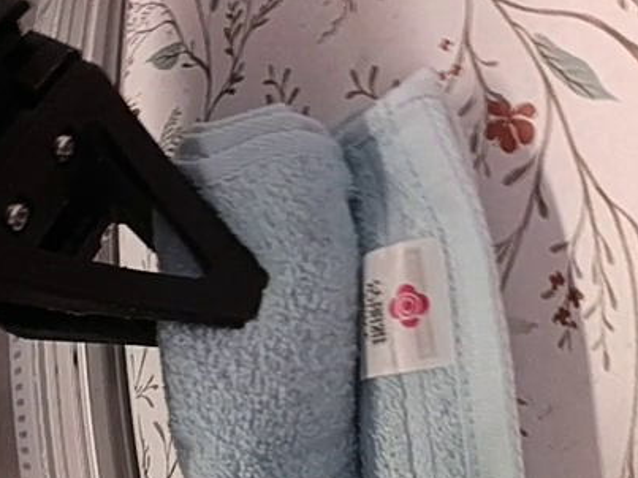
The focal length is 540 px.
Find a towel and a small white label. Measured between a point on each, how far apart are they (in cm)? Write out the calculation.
Towel: at (262, 391), depth ≈ 12.3 cm
Small white label: at (406, 295), depth ≈ 13.0 cm
Gap across the image ≈ 4.1 cm
Depth gap = 13.0 - 12.3 = 0.7 cm
Total distance = √(gap across the image² + depth gap²) = √(4.1² + 0.7²) = 4.2 cm
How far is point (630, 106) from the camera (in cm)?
11.4
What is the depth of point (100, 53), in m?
0.298
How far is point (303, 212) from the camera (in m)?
0.137
